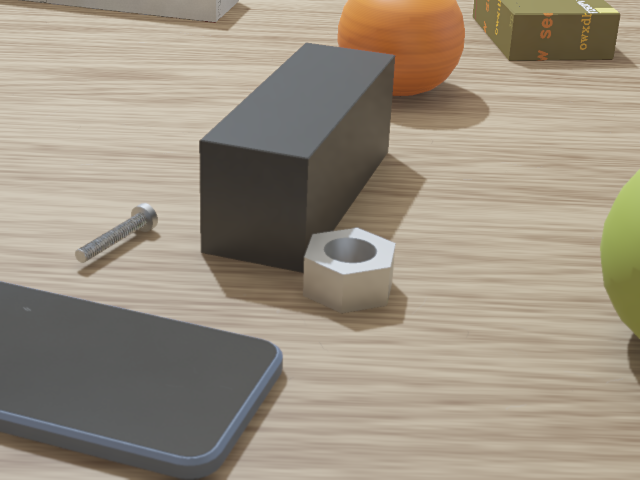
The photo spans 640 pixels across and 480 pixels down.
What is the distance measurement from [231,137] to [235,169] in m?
0.013

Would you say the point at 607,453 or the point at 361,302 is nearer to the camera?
the point at 607,453

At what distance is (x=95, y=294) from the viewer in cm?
43.2

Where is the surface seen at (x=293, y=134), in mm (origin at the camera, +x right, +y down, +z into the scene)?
(-10, -41, 448)

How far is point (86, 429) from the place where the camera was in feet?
1.141

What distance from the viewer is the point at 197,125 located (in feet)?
1.899

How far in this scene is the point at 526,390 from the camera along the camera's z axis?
0.388 meters

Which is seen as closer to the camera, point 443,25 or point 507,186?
point 507,186

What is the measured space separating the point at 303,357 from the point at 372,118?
5.93 inches

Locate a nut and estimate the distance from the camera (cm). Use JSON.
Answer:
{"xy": [348, 279], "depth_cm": 42.0}

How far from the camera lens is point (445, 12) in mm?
593

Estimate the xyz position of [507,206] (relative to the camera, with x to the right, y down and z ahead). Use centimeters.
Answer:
(8.3, -1.5, 51.1)

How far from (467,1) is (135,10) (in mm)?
225

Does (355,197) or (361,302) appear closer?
(361,302)

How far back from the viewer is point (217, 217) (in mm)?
453

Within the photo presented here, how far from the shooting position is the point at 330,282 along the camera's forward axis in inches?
16.71

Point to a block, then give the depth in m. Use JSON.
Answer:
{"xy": [294, 155], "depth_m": 0.430}

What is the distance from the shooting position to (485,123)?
1.954ft

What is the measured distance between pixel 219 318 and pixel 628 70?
0.359 m
